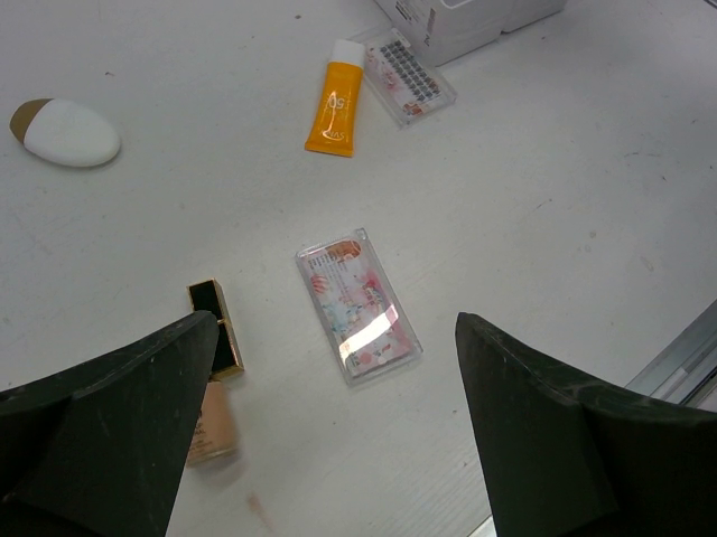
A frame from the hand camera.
Question: Where along the depth axis is point column 673, row 335, counting from the camera?
Answer: ~362 millimetres.

Question: What is the distance between the camera and point column 55, row 107?
Answer: ~401 millimetres.

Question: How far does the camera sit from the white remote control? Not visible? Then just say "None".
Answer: None

Question: Depth to the orange tube, please. Not visible? Then just say "None".
Answer: ~413 millimetres.

